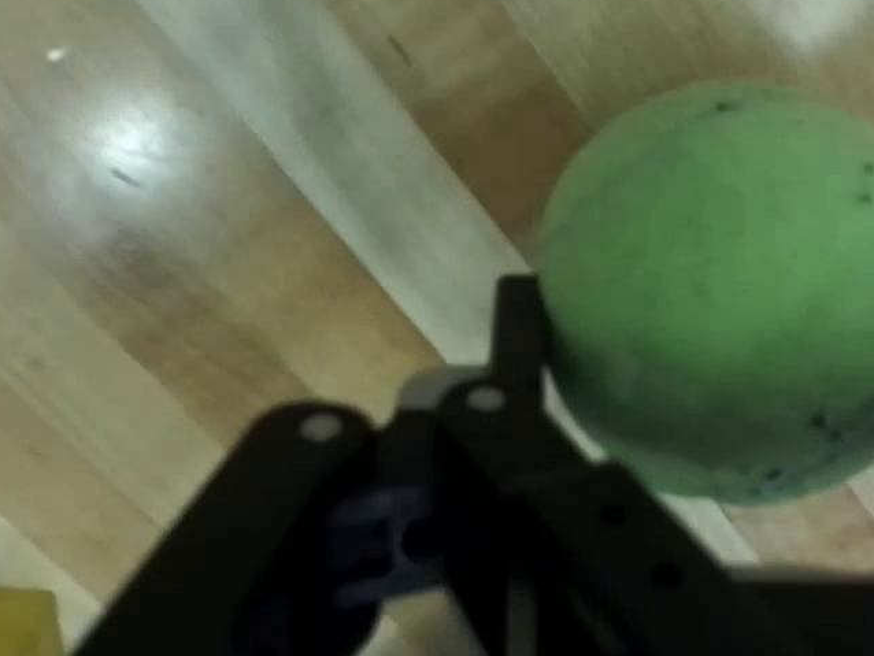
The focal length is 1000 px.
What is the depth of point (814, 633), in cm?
8.7
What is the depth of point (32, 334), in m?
0.211
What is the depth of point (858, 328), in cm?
13.7
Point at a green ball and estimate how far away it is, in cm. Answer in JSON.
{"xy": [748, 277], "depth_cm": 13.7}
